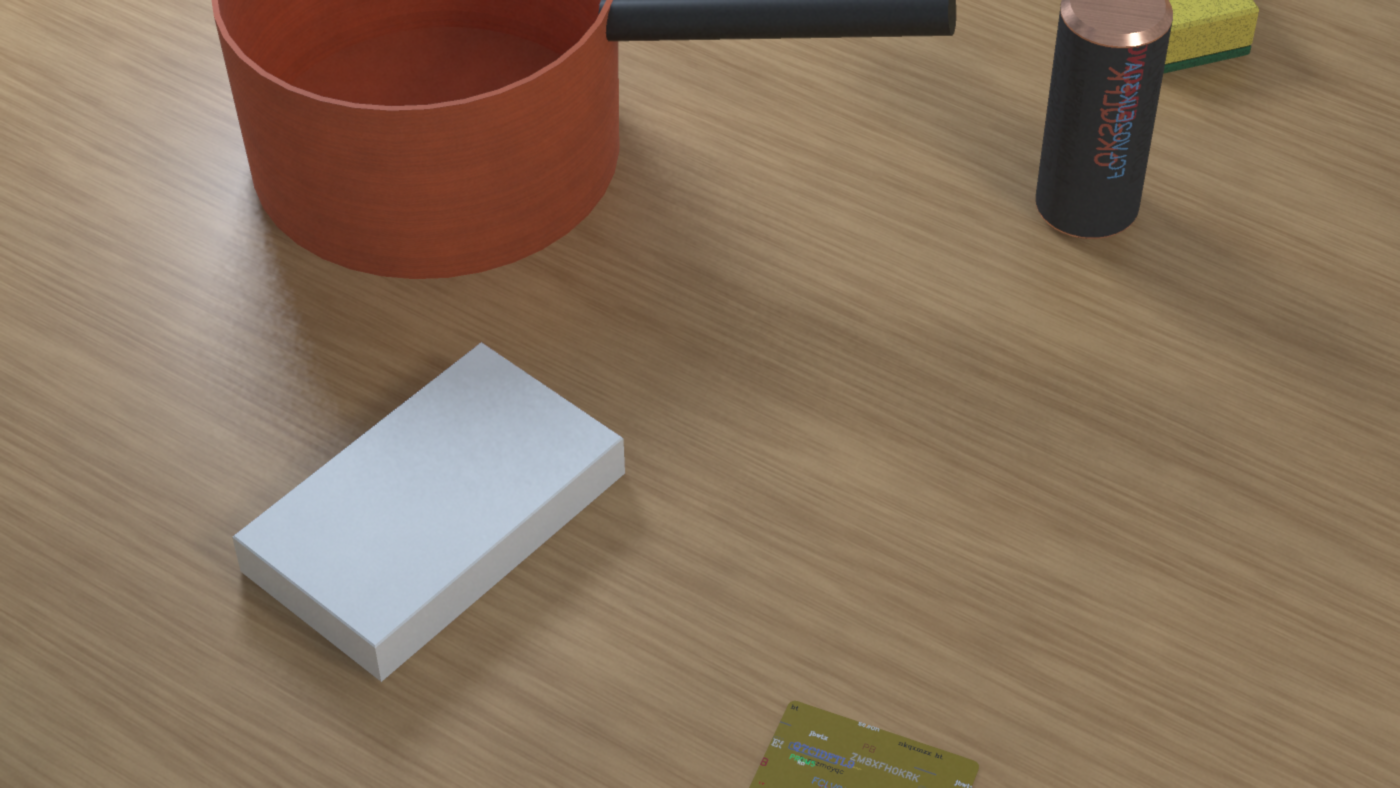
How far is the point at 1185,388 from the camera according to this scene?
1165mm

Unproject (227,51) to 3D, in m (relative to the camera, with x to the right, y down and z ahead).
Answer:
(-0.228, -0.165, 1.171)

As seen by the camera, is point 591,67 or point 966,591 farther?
point 591,67

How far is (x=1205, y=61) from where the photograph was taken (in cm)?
131.9

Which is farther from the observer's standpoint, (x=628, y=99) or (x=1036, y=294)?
(x=628, y=99)

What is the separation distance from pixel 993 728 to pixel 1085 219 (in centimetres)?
30.1

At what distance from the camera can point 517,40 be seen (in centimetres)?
133.4

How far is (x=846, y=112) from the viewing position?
1298 mm

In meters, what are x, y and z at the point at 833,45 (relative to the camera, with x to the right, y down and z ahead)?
(0.073, -0.191, 1.335)

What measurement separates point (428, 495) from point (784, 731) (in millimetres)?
194

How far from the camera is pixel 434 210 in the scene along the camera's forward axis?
1.181 meters

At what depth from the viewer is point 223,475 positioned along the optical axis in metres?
1.133

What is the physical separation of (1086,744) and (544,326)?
343mm

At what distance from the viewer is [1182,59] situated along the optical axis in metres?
1.312

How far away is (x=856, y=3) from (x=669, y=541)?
26.9 cm

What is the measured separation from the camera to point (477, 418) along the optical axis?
112.1 centimetres

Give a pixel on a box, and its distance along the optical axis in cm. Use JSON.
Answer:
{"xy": [429, 509], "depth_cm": 108.5}

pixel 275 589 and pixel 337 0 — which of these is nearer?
pixel 275 589
